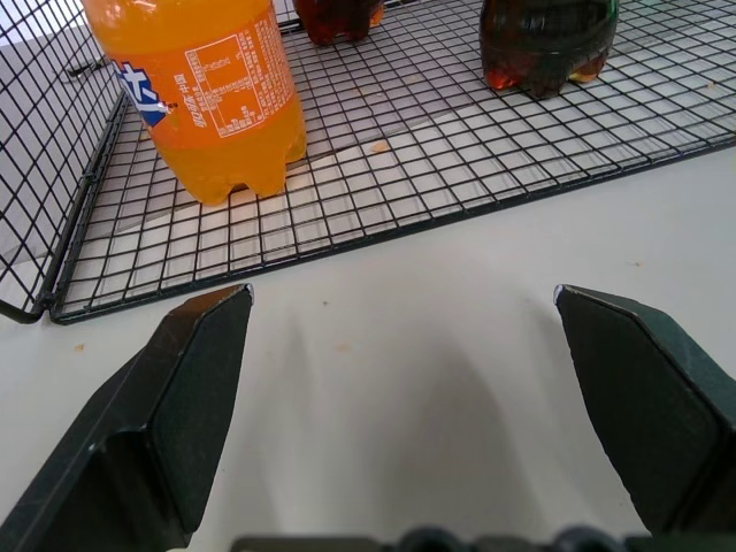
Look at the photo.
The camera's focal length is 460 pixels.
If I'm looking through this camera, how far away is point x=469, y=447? 11.2 cm
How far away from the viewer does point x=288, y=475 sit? 11.4 cm
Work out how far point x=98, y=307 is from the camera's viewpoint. 16.7 cm
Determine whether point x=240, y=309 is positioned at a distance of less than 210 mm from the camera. yes
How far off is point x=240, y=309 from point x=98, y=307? 9.7 cm
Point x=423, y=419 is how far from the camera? 11.9 cm
